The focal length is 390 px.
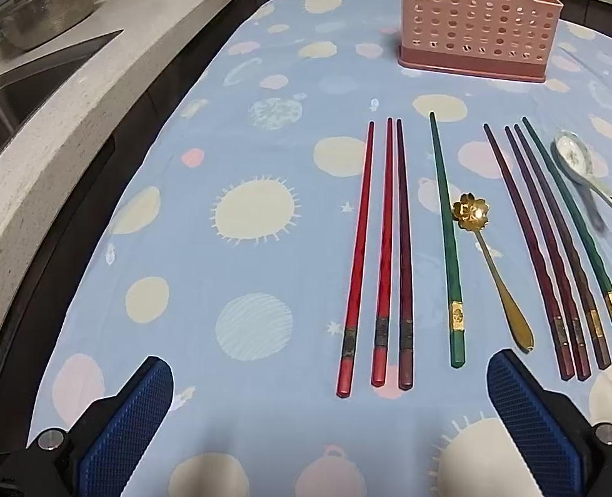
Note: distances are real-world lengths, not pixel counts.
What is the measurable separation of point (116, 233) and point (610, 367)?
371 millimetres

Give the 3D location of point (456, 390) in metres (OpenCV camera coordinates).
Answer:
(0.081, 0.078, 0.189)

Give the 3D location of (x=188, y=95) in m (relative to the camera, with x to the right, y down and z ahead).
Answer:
(-0.140, -0.178, 0.411)

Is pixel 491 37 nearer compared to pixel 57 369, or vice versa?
pixel 57 369

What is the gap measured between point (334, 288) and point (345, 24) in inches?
16.70

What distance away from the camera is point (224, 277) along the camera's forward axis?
0.25m

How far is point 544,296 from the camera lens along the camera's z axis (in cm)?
21.2

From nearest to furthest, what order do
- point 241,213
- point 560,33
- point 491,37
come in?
1. point 241,213
2. point 491,37
3. point 560,33

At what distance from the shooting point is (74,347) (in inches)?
9.04

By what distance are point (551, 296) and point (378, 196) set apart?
0.14 meters

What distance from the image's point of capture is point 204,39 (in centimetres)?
52.7

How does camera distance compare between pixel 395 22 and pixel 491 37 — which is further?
pixel 395 22

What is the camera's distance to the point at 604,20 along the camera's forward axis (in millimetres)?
605

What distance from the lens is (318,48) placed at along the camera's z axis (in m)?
0.44

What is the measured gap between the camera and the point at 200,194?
30.3 centimetres

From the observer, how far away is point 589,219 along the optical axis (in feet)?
0.80

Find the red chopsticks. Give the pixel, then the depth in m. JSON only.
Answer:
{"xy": [386, 256], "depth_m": 0.246}

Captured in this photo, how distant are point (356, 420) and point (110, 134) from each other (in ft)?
1.15
